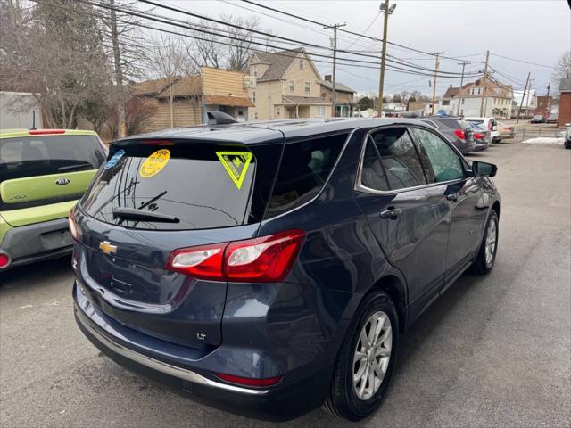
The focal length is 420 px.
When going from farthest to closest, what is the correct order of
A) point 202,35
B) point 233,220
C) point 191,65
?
point 202,35, point 191,65, point 233,220

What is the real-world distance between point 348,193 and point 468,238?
213 centimetres

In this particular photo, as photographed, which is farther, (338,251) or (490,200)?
(490,200)

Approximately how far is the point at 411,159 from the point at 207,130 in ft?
5.13

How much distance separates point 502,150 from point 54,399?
23.7m

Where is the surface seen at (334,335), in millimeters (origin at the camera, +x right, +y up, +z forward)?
(239, -598, 2049)

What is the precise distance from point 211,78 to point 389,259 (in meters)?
33.3

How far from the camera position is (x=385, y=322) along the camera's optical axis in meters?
2.54

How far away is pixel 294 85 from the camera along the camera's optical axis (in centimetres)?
4472

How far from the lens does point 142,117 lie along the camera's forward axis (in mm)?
25578

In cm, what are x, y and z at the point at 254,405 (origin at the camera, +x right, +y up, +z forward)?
(-14, -85, 185)

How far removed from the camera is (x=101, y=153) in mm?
5273

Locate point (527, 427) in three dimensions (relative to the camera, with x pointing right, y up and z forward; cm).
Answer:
(139, -122, 239)

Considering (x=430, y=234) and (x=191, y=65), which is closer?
(x=430, y=234)

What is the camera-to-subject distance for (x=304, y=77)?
45938mm

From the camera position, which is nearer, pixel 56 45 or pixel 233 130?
pixel 233 130

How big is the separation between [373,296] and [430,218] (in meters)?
1.00

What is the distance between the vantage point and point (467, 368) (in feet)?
9.73

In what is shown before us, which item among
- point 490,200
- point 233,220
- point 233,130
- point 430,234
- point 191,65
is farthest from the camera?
point 191,65

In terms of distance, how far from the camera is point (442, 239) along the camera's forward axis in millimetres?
3264

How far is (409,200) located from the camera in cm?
281

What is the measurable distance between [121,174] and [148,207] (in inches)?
18.0

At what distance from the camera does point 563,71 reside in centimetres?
6788
